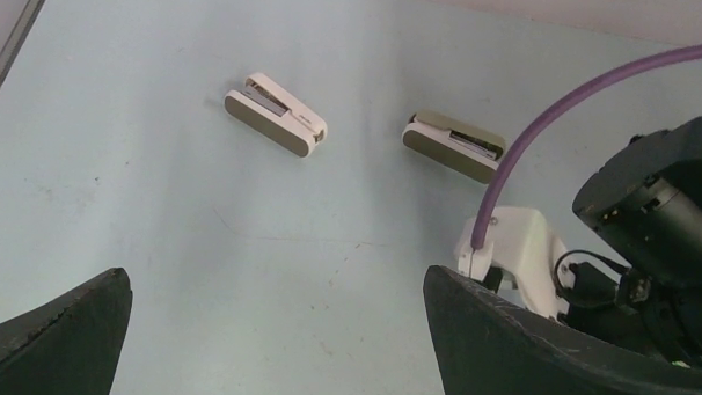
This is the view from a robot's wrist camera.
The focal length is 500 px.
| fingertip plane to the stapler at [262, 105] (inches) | 12.7 |
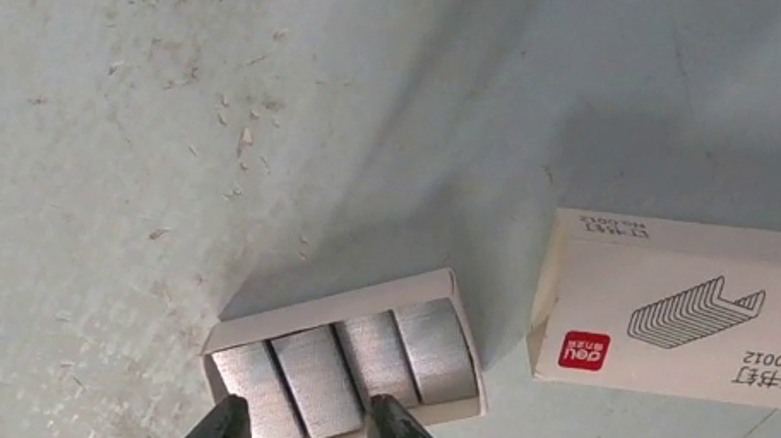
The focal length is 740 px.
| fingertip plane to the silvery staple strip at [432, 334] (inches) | 0.4 |
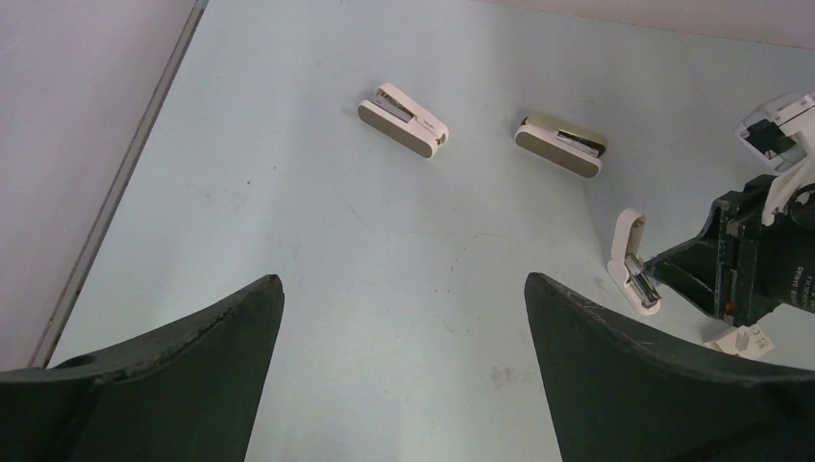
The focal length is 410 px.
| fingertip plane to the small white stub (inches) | 3.5 |
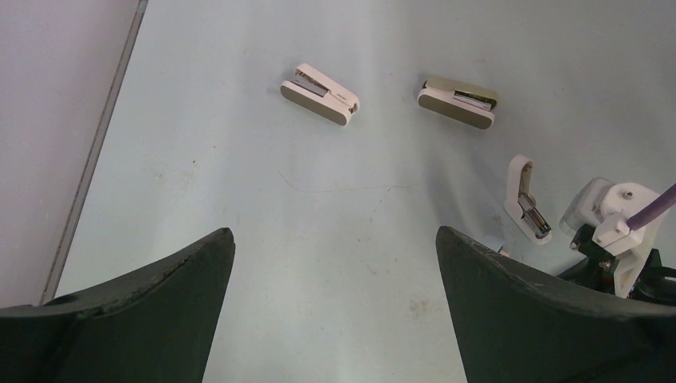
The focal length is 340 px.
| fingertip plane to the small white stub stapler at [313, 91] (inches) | 12.2 |
